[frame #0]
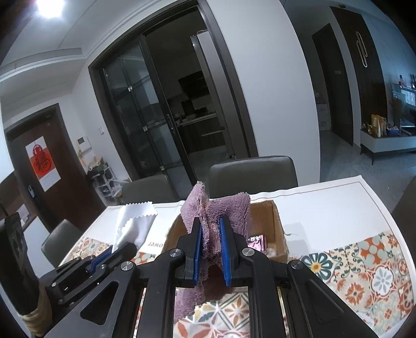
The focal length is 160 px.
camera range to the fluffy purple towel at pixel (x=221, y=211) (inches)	5
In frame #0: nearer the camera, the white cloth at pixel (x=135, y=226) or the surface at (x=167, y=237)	white cloth at pixel (x=135, y=226)
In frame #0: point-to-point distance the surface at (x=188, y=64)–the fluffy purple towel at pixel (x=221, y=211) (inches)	142
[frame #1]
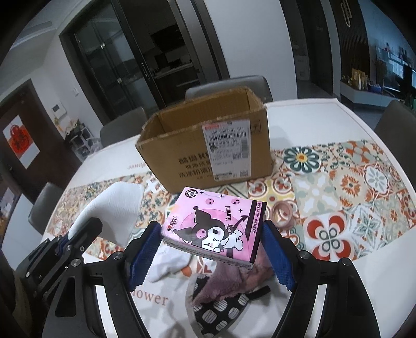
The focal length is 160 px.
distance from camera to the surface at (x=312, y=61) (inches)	78
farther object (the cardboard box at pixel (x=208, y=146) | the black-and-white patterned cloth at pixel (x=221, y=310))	cardboard box
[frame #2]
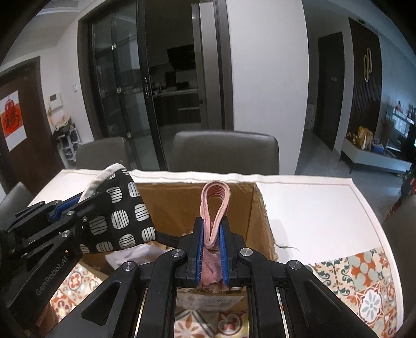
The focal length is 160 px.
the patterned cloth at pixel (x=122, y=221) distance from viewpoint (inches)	5
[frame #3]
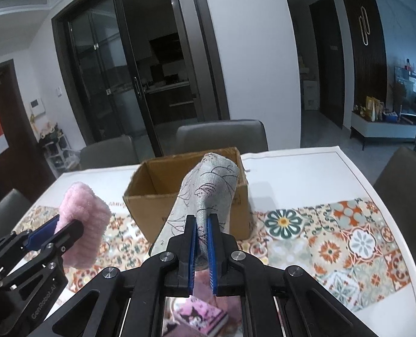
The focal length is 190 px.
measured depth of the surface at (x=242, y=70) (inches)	48
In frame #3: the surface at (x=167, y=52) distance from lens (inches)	117
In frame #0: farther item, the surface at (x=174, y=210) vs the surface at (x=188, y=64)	surface at (x=188, y=64)
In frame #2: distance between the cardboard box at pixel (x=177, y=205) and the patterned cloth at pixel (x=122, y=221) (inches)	5
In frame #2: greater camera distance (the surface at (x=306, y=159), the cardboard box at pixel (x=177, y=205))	surface at (x=306, y=159)
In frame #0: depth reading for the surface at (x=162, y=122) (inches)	60
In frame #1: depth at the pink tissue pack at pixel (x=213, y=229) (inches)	4
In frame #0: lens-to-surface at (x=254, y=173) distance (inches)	24
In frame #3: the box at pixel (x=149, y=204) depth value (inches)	13
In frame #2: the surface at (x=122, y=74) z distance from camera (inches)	44
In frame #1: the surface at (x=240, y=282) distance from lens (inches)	7
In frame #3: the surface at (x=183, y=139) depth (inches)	30
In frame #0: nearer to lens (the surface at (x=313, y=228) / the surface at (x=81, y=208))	surface at (x=313, y=228)
